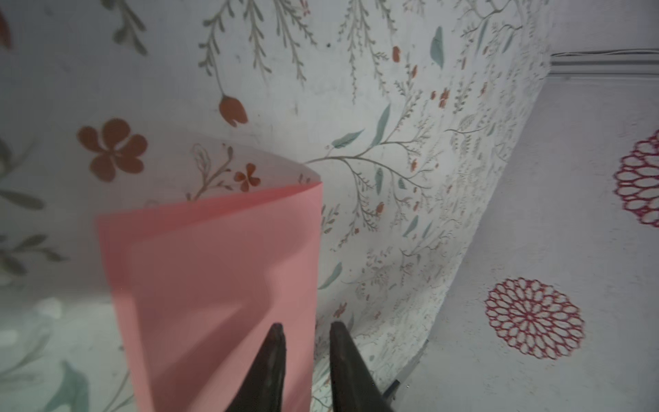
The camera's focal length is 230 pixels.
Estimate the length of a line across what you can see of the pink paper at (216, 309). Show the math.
Actual size ≈ 10.4 cm
Endpoints: (118, 323), (315, 296)
Apparent size = √((315 − 118)² + (323 − 296)²) = 199 px
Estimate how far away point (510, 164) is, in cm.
58.9
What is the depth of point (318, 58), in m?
0.105
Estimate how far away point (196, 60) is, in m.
0.075
